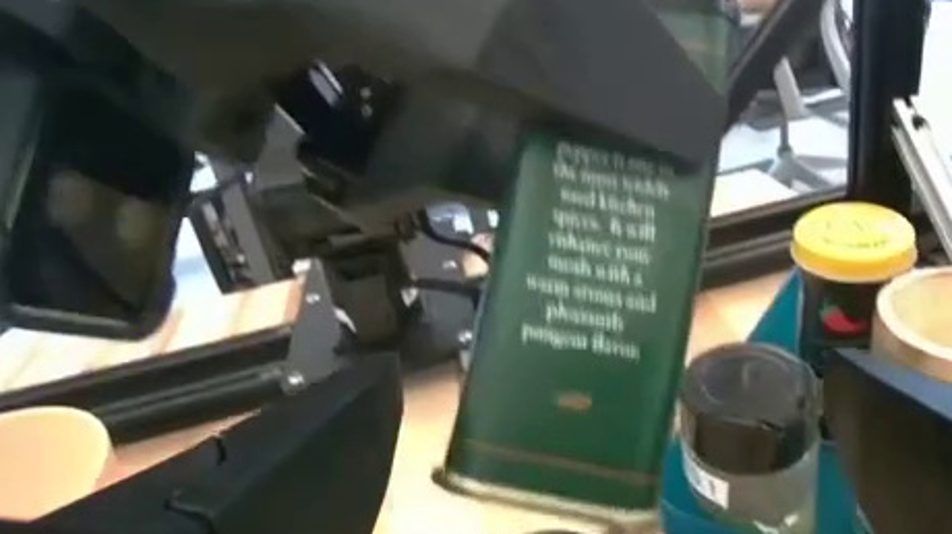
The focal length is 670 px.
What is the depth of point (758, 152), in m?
2.86
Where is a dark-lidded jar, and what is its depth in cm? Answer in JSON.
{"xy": [750, 400], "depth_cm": 21.0}
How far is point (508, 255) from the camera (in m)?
0.09
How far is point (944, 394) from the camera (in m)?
0.09
